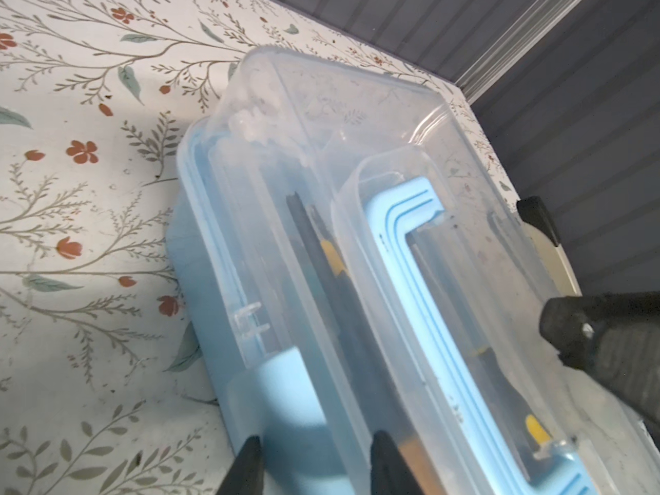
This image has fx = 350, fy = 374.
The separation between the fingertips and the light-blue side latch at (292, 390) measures 0.018 m.
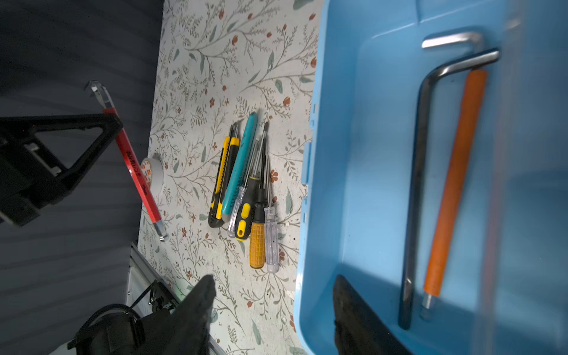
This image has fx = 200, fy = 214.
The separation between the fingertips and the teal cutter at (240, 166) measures 0.203 m.
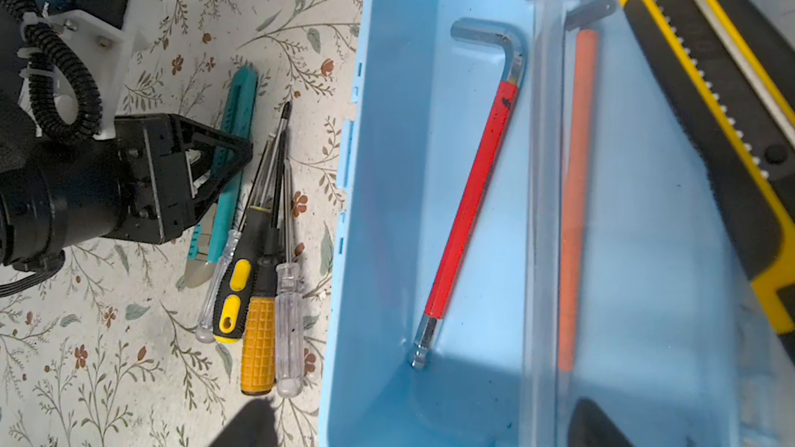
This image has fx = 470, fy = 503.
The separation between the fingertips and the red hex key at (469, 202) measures 0.166 m.
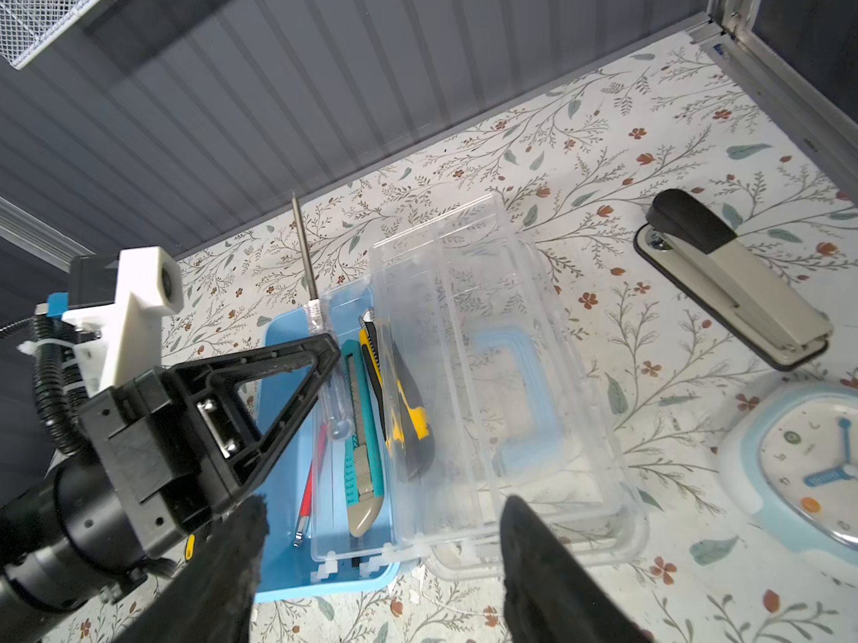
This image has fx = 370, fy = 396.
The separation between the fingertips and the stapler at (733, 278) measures 0.333 m.
